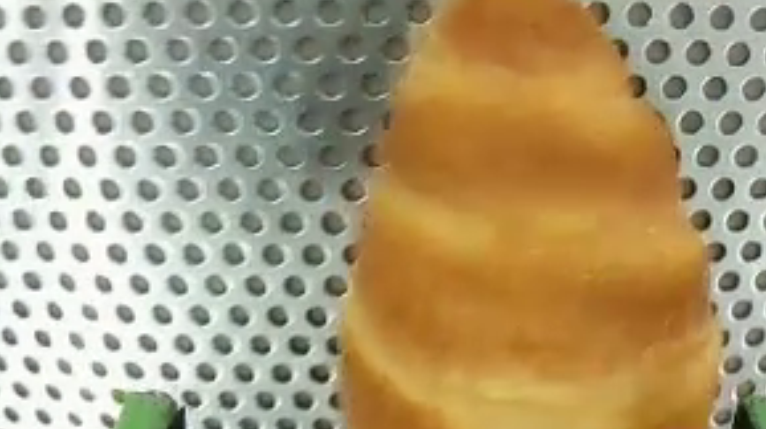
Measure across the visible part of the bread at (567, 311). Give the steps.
Actual size: about 6.1 cm
Endpoints: (345, 311), (709, 311)
Size in the image = 709 - 345 = 364 px
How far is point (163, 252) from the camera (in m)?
0.188
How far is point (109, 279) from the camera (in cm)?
18.8
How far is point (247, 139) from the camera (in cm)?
17.9
